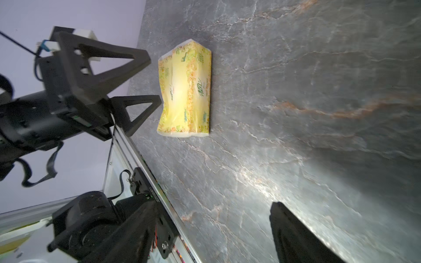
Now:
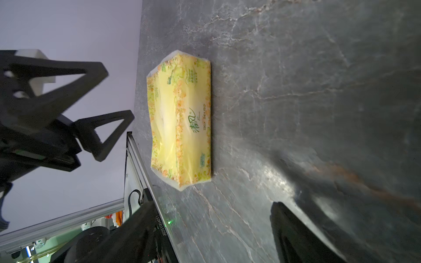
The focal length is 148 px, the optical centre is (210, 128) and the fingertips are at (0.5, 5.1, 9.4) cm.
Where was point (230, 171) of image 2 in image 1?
[224, 124]
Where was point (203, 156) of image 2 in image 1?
[205, 114]
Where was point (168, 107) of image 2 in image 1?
[180, 78]
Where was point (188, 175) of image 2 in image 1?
[194, 125]
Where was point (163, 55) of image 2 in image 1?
[167, 47]
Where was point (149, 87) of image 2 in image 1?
[160, 68]
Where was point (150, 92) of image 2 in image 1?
[162, 72]
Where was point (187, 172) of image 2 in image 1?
[194, 123]
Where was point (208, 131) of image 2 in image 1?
[208, 98]
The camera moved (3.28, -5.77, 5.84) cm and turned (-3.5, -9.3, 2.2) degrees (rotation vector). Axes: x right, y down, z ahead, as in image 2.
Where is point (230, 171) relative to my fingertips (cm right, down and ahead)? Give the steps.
Same point in image 1: (224, 124)
Lens distortion: small
Without the rotation = (224, 124) rotated by (3.5, 9.3, -2.2) degrees = (249, 114)
Parallax in y = 114 - 171 = -57 px
Pixels from centre = 114 - 128 = -14 px
Depth = (focal length * move down - pixels from centre * move ahead) / parallax = (148 * (-5.77) - (-14) * 5.84) / (-57) = (-853.96 - (-81.76)) / (-57) = -772.2 / (-57) = 13.5 cm
Right of the camera ≈ 1.9 cm
Down from the camera ≈ 3.6 cm
From the fingertips = (right, down, depth) - fingertips = (1.9, 3.6, 13.5) - (0.5, 5.1, 9.4) = (1.4, -1.5, 4.1) cm
Between the fingers? no
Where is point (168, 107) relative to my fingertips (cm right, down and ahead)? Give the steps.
Same point in image 1: (180, 78)
Lens distortion: small, but non-square pixels can throw off triangulation
Depth by eye ≈ 15.2 cm
Right of the camera = (x - centre x) * depth / focal length = (168 - 210) * 15.2 / 148 = -4.3 cm
Down from the camera = (y - centre y) * depth / focal length = (107 - 128) * 15.2 / 148 = -2.2 cm
From the fingertips = (right, down, depth) - fingertips = (-4.3, -2.2, 15.2) - (0.5, 5.1, 9.4) = (-4.8, -7.3, 5.8) cm
Between the fingers? no
